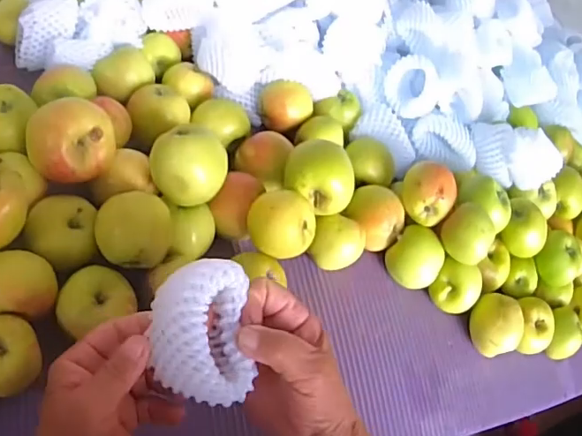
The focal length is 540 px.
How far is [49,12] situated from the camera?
488 mm

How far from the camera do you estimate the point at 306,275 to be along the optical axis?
1.802ft

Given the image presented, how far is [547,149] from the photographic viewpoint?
1.994 feet

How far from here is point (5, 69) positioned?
0.53m

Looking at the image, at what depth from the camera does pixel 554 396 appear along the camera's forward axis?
65.1 cm

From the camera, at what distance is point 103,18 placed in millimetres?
529

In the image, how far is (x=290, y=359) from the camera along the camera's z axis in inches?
12.31

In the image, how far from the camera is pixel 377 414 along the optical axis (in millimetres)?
500

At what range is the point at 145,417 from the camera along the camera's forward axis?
0.33 meters
